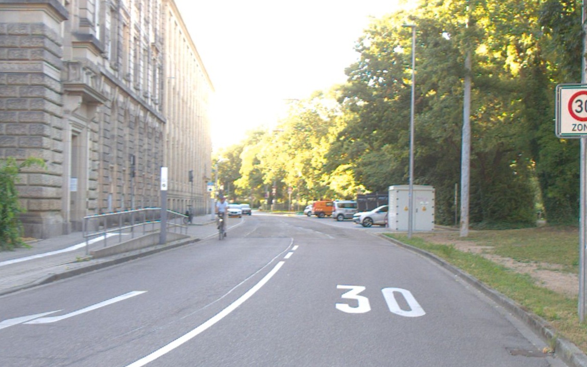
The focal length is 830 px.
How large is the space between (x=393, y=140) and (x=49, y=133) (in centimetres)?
3194

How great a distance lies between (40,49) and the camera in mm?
23608

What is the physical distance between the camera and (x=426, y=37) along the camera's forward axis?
37.2 m

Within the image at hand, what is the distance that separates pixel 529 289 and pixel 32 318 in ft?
27.7

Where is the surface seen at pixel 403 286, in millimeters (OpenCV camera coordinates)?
(2046, 1841, 15709)

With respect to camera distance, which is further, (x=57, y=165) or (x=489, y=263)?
(x=57, y=165)

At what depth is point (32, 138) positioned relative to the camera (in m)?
23.5

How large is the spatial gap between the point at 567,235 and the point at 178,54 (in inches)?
1709

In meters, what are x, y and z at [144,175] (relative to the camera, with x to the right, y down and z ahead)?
(-9.31, -0.46, 51.52)

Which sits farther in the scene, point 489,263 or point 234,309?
point 489,263

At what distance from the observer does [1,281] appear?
1487 cm

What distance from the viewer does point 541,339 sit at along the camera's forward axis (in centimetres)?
1023

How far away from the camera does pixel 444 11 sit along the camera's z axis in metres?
34.9

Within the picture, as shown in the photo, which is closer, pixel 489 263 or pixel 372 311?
pixel 372 311

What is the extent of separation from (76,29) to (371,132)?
2645 centimetres

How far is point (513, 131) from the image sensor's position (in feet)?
123

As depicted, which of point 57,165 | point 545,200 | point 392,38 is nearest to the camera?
point 57,165

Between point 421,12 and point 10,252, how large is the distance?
23.0 meters

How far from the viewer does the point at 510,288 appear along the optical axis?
14.7m

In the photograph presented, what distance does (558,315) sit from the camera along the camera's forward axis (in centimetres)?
1130

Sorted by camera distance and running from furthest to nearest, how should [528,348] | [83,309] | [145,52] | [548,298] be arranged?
[145,52] > [548,298] > [83,309] > [528,348]

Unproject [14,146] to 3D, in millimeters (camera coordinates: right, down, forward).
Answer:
(-8043, -1017, 23479)

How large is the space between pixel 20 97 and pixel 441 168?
3589cm
